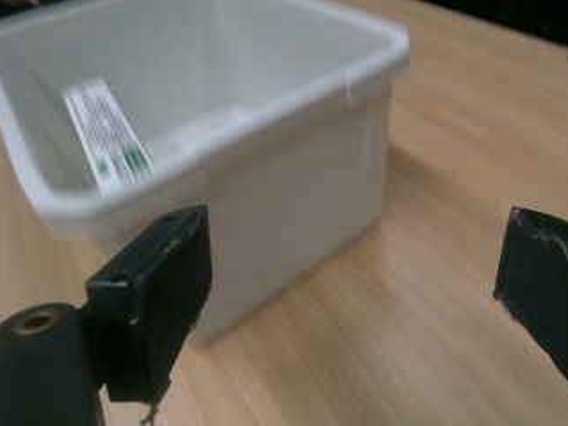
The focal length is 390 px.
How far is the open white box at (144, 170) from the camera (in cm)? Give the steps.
Real size ≈ 17.9 cm
Edges: (15, 170), (383, 170)
Apparent size = 383 - 15 = 368 px
Depth = focal length * real size / apparent size = 390 * 17.9 / 368 = 19.0 cm
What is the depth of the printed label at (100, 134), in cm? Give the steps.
Real size ≈ 2.6 cm
Edges: (82, 142), (128, 124)
Apparent size = sqrt((128 - 82)^2 + (142 - 124)^2) = 49 px
Depth = focal length * real size / apparent size = 390 * 2.6 / 49 = 20.7 cm
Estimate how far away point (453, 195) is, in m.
0.29
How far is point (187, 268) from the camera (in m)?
0.08
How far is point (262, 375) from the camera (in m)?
0.21
